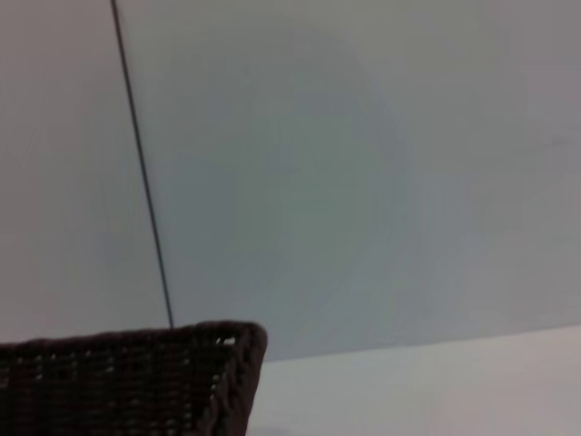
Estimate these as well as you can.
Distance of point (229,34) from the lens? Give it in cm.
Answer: It's 46.3 centimeters away.
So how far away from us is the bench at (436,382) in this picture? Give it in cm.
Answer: Maybe 46.8 centimeters.
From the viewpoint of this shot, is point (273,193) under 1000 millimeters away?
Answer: yes
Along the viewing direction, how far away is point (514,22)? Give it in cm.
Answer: Approximately 46.4 centimeters.
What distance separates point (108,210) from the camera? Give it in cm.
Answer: About 49.3 centimeters from the camera.
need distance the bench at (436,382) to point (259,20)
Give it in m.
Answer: Close to 0.339 meters.
